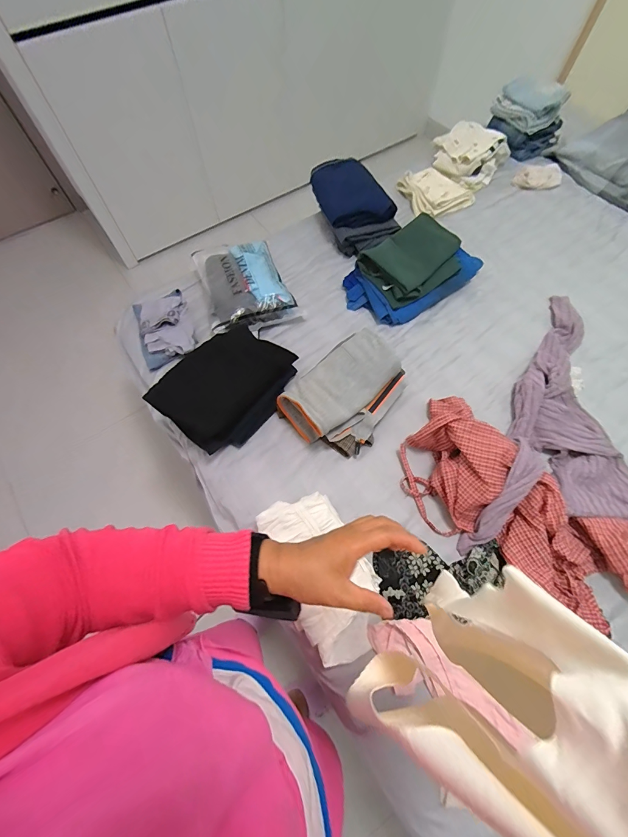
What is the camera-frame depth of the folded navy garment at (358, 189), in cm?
108.2
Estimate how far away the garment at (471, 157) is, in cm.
122.4
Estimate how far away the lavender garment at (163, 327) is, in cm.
94.5
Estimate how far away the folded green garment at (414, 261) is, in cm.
98.9
